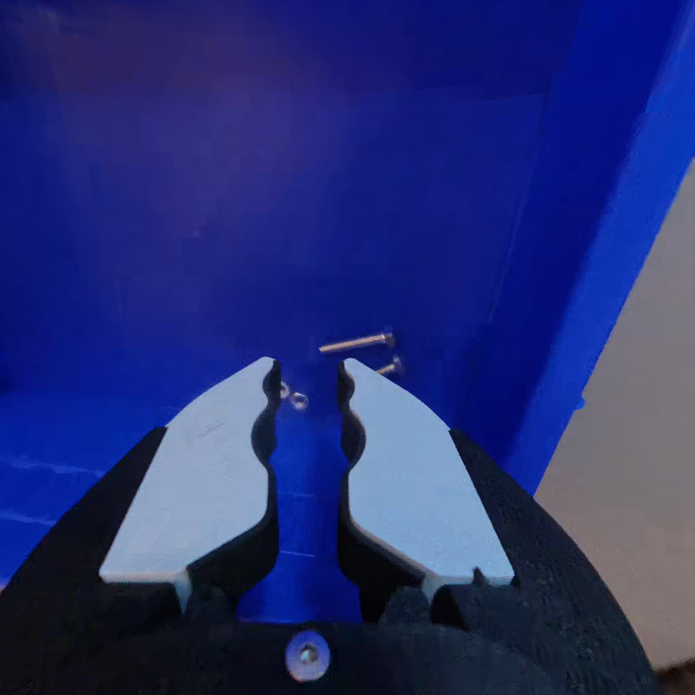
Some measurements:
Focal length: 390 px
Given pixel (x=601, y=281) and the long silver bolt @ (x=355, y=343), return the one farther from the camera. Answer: The long silver bolt @ (x=355, y=343) is the more distant one.
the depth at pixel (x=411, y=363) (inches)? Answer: 7.3 inches or so.
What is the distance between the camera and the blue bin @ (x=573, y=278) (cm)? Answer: Roughly 12.4 centimeters from the viewpoint.
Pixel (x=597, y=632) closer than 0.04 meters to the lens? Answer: No
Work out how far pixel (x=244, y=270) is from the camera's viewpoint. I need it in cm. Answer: Its depth is about 17.4 centimeters.
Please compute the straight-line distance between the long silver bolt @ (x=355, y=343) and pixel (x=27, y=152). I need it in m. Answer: It comes to 0.158 meters.
